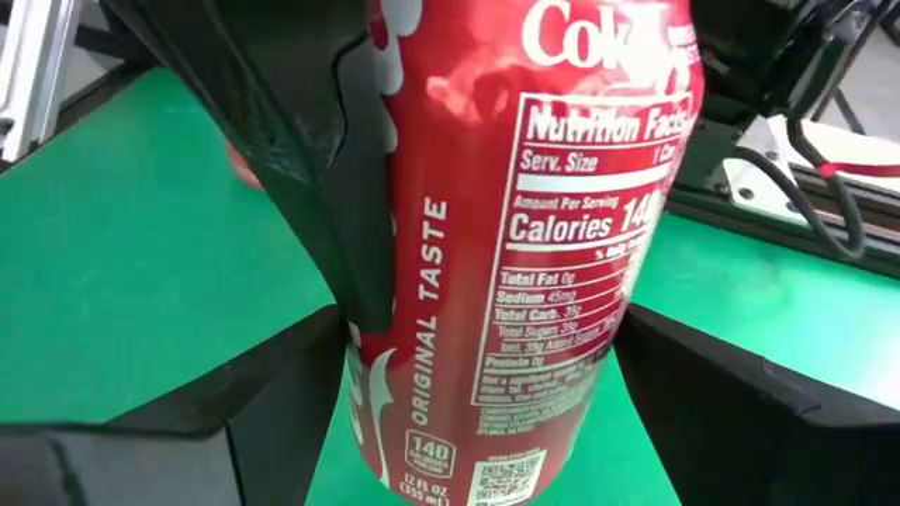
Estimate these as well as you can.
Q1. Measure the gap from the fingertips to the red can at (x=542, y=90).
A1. 65 millimetres

